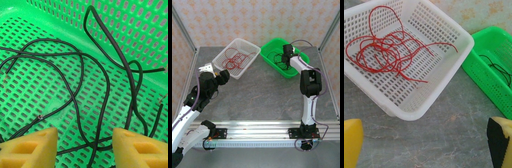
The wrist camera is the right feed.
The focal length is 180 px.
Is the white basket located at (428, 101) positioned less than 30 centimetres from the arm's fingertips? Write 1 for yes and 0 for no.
1

